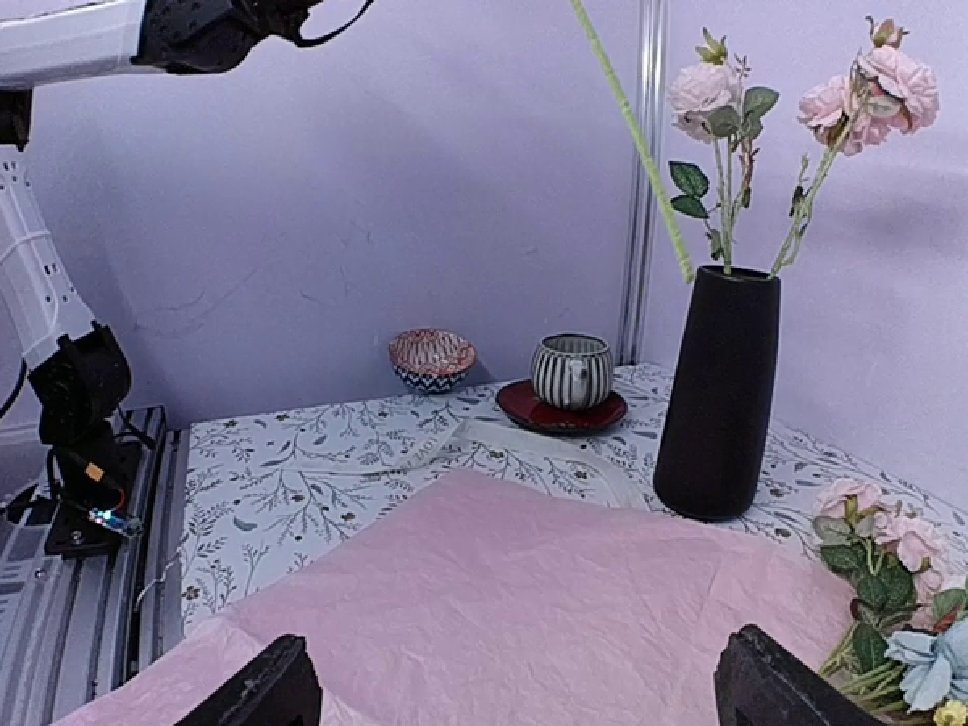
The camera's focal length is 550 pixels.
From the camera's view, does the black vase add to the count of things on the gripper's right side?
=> yes
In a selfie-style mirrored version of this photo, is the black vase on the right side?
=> no
